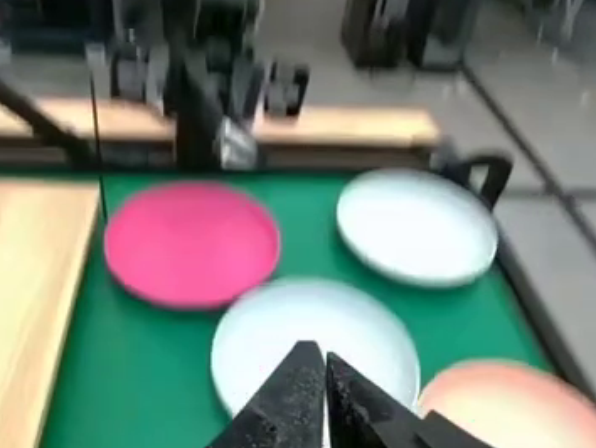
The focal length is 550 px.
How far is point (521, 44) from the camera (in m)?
3.166
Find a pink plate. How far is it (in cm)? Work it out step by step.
Location: (194, 241)
Edges: (105, 245), (278, 245)
Apparent span = 278 − 105 = 173 px
True span ≈ 18.8 cm
Distance = focal length × true span ÷ apparent span = 550 × 18.8 ÷ 173 = 59.8 cm
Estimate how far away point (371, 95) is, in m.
2.612
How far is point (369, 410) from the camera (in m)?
0.075
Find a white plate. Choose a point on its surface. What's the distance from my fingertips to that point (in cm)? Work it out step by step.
Where the fingertips would meet: at (315, 361), depth ≈ 10.9 cm
White plate: at (418, 229), depth ≈ 66.9 cm
Ahead = object depth − fingertip depth = 66.9 − 10.9 = 56.0 cm
Right of the fingertips ≈ 18.0 cm
Down from the fingertips ≈ -6.6 cm
Straight-line distance = √(ahead² + right² + down²) = √(56.0² + 18.0² + (-6.6)²) = 59.2 cm
